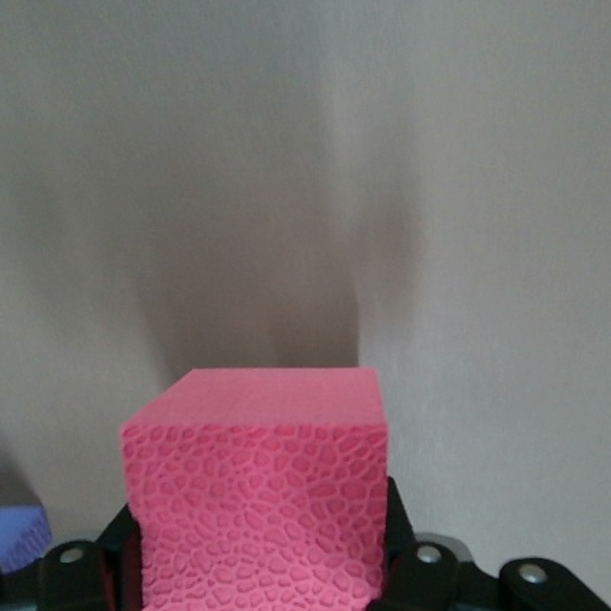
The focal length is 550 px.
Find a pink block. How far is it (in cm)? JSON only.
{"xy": [257, 467], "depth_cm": 12.5}
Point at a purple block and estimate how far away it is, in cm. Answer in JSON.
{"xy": [12, 534], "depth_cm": 20.4}
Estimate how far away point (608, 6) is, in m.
0.169
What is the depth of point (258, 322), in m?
0.197
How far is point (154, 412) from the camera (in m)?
0.136
